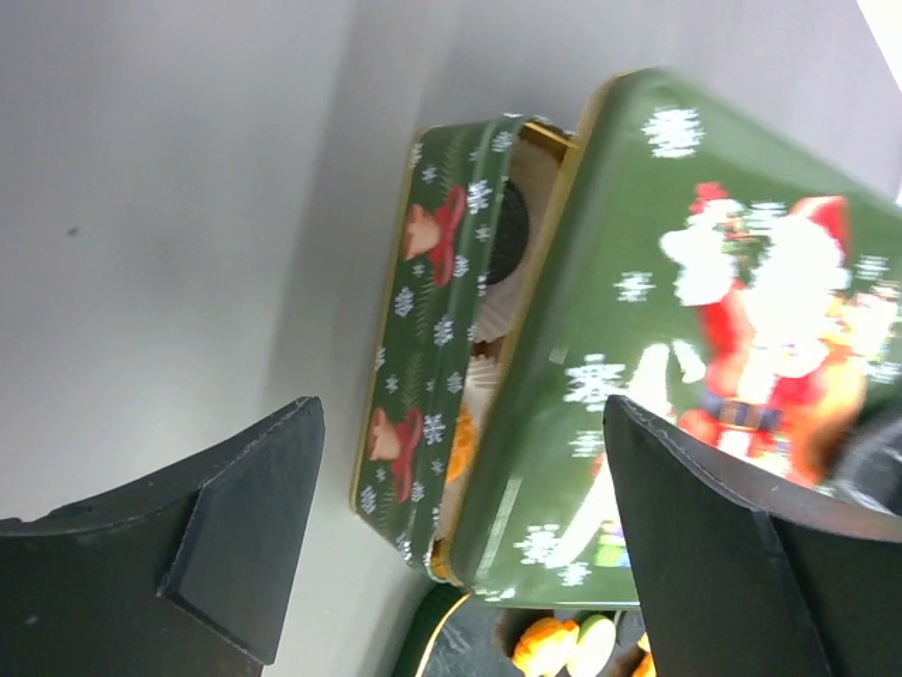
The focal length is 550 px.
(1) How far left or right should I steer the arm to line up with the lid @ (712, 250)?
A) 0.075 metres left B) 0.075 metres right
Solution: B
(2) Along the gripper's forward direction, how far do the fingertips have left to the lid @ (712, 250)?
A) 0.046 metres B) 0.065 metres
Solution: A
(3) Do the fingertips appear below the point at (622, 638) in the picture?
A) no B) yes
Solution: A
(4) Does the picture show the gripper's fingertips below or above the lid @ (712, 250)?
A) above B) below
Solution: B
